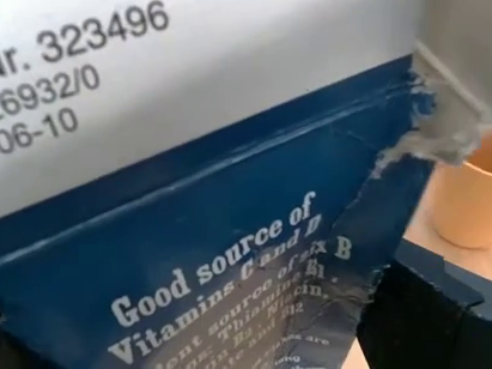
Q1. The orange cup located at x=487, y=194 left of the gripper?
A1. No

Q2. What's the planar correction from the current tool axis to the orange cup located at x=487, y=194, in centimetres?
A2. Right 20.2cm, then down 6.6cm

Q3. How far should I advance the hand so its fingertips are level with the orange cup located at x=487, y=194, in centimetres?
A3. ~15.9cm

